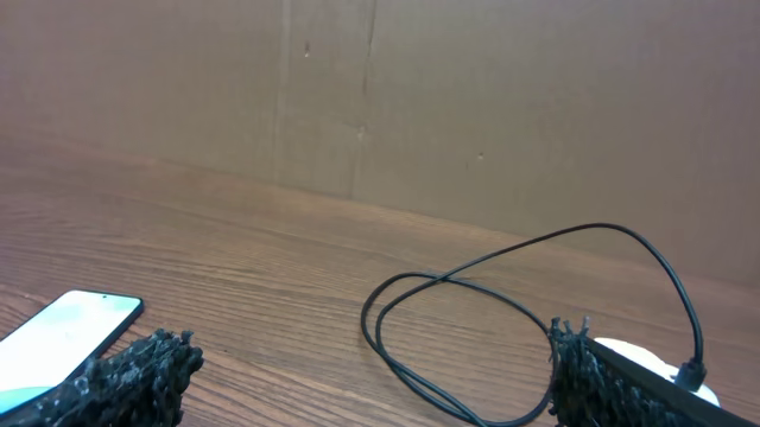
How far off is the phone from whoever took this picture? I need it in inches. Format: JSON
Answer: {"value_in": 12.5}
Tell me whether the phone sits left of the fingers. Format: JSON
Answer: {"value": true}
